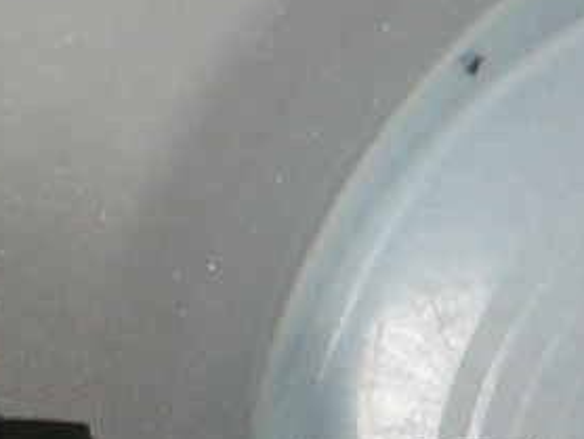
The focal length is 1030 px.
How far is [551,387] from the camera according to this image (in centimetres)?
16.1

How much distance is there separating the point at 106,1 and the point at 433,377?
0.237 ft

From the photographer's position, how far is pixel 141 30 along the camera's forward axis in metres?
0.139

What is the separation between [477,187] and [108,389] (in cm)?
6.2

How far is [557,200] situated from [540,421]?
0.114 ft

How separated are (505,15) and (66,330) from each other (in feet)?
0.246

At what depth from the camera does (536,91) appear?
15.6 cm

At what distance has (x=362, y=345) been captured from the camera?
0.497ft

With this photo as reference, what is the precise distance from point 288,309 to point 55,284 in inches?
1.25

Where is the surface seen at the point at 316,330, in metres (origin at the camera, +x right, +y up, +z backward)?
(0.003, -0.016, -0.147)

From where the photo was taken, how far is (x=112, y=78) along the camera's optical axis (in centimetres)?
13.9

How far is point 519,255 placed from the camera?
0.158 meters

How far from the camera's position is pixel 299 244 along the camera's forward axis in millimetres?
149

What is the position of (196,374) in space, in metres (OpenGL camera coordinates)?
(-0.014, -0.022, -0.146)

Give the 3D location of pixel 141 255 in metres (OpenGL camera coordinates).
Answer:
(-0.021, -0.005, -0.142)

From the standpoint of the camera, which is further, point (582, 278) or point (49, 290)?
point (582, 278)

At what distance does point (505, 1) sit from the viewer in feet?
0.475

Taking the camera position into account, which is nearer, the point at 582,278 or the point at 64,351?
the point at 64,351

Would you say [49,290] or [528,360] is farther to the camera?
[528,360]

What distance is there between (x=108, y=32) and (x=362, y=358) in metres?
0.059

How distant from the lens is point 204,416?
0.147 m
